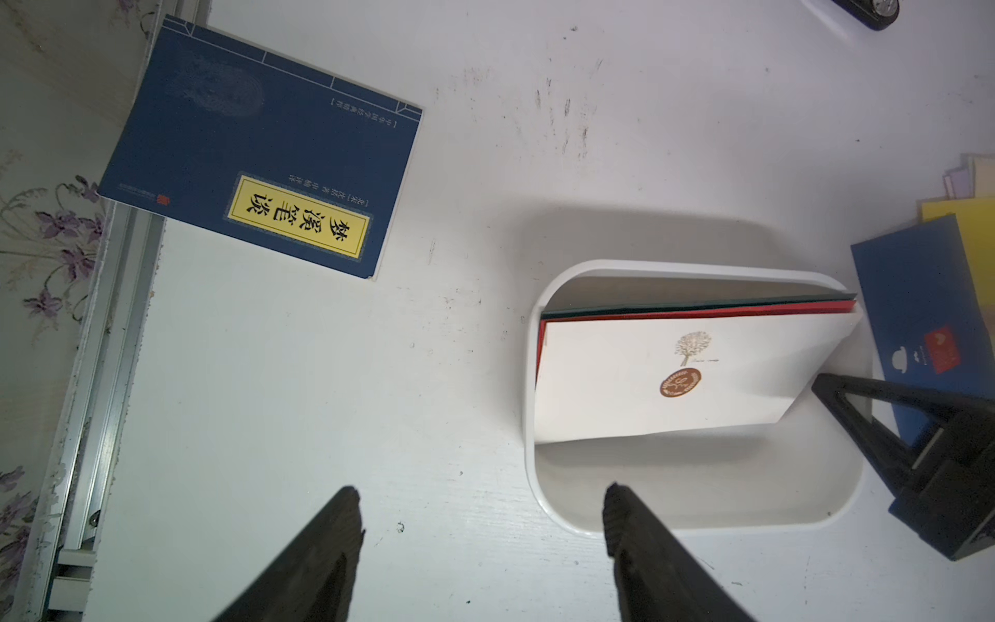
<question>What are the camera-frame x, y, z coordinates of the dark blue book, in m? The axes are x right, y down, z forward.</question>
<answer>-0.166, -0.101, 0.249</answer>
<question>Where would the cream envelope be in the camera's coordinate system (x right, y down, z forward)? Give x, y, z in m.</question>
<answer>0.125, 0.052, 0.241</answer>
